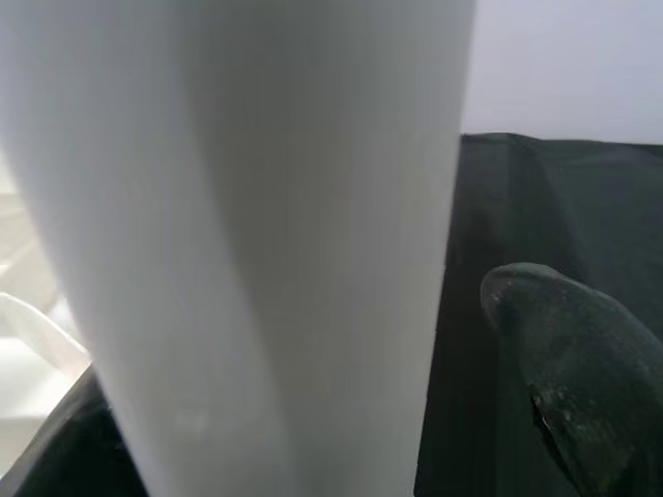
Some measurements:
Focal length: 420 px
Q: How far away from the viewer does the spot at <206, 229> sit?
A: 10.0 centimeters
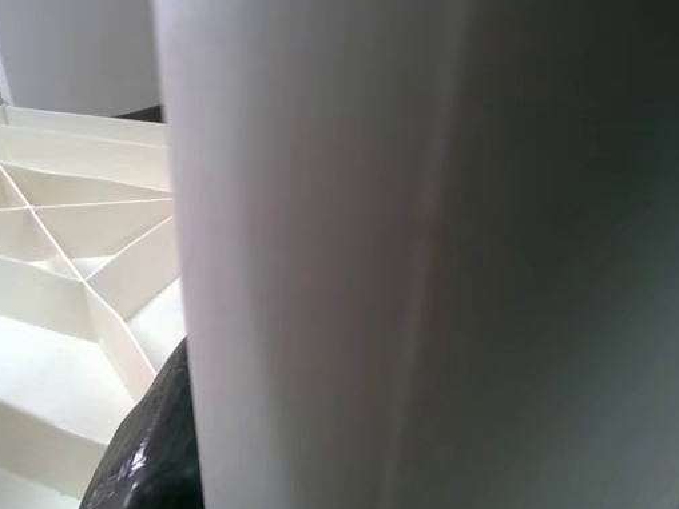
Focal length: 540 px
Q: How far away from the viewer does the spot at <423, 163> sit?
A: 4.6 centimeters
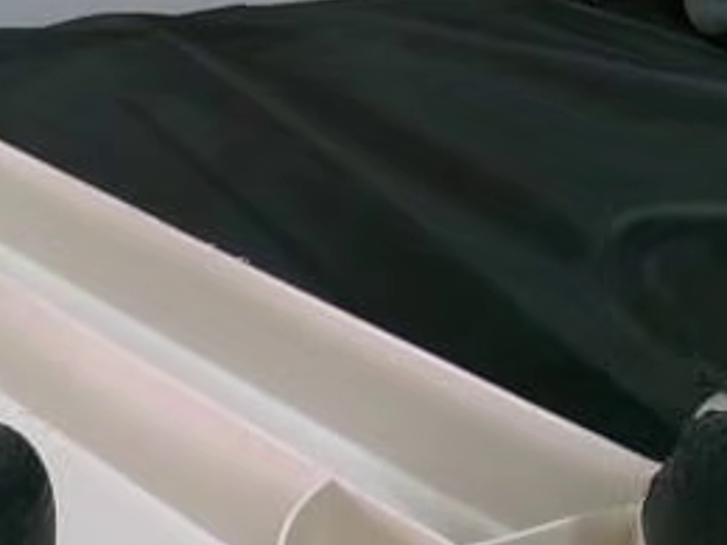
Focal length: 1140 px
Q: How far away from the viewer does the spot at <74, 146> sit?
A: 42.1 centimeters
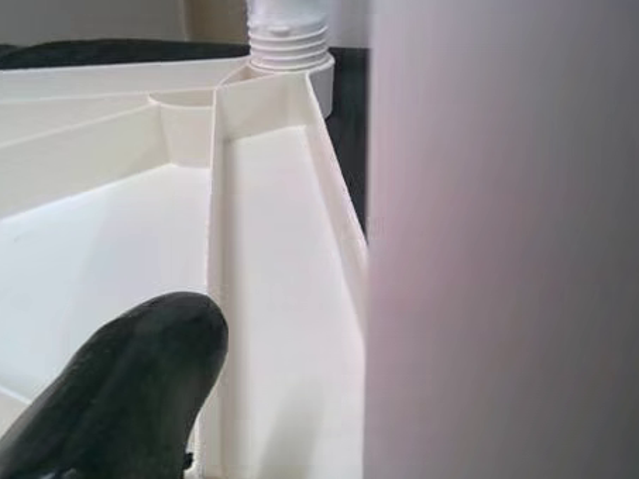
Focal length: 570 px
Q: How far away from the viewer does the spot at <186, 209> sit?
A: 26.7 centimeters
